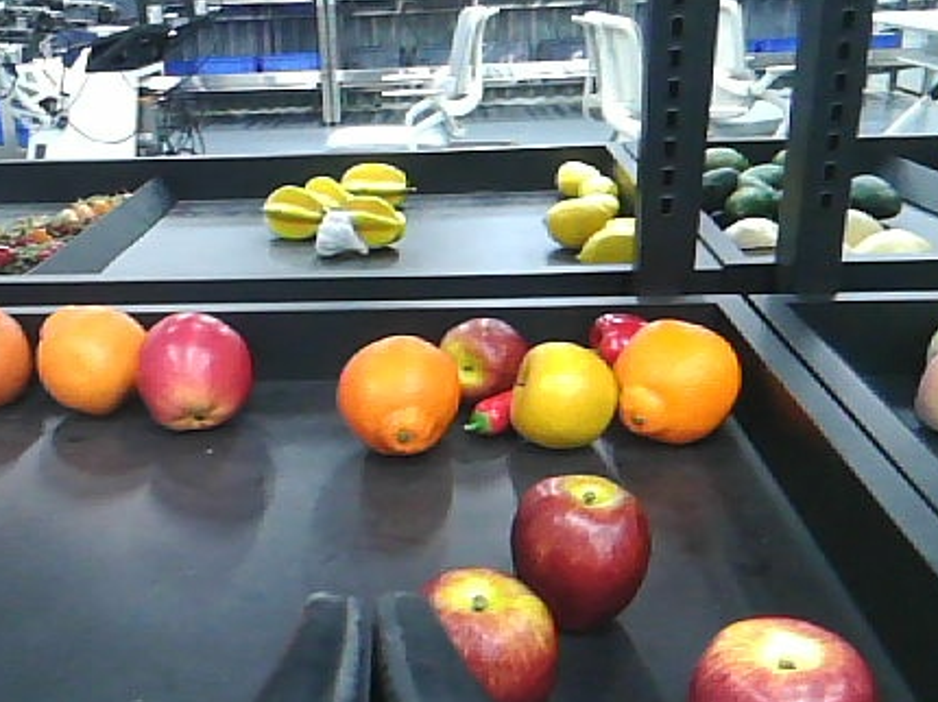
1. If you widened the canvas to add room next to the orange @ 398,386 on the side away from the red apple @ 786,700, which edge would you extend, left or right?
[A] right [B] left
B
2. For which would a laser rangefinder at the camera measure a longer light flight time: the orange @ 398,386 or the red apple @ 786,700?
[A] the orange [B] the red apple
A
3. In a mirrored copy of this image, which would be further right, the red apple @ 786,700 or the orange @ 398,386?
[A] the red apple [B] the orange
B
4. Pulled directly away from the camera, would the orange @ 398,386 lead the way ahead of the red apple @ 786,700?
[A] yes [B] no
A
